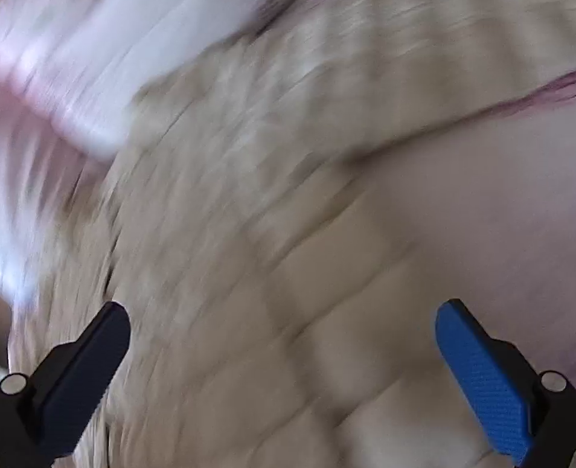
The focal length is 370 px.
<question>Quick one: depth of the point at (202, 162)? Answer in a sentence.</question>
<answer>Relative to the camera, the point at (202, 162) sits at a depth of 13.2 in.</answer>
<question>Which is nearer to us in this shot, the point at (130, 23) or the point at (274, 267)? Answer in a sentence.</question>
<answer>Comparing the point at (130, 23) with the point at (274, 267), the nearer to the camera is the point at (274, 267).</answer>
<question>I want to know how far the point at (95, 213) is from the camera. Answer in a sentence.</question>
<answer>The point at (95, 213) is at a depth of 18.8 in.</answer>
